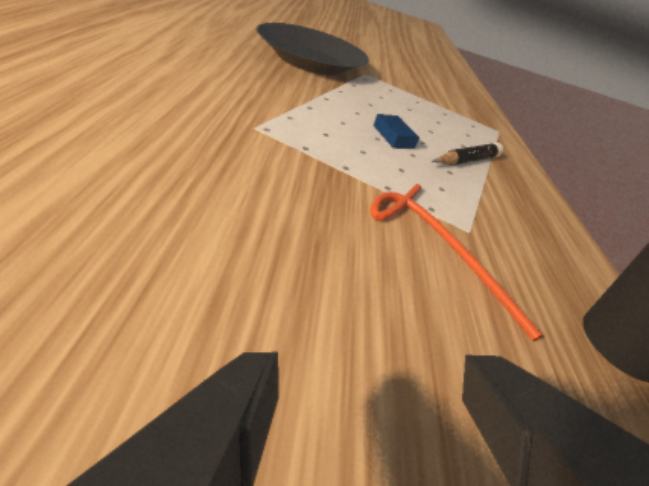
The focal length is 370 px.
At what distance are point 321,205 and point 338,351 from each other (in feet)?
0.39

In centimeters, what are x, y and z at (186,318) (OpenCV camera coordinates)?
(-6.5, 3.6, 17.7)

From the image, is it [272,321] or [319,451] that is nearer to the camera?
[319,451]

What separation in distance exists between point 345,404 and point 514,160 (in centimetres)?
38.2

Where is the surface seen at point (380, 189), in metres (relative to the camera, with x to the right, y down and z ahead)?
(0.047, -0.045, 0.304)

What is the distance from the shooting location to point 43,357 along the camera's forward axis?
0.15 m

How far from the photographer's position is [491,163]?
403 millimetres

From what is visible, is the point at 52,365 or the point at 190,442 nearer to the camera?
the point at 190,442

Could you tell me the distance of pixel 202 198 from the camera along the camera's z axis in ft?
0.80

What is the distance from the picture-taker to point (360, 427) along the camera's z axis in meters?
0.16

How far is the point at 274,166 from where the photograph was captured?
11.51 inches

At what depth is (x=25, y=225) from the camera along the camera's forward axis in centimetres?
19.5

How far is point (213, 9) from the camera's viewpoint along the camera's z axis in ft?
1.91

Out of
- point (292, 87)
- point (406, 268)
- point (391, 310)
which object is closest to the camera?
point (391, 310)

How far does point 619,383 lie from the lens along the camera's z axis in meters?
0.21

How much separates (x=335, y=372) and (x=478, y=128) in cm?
42.1

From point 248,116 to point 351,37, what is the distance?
0.44m
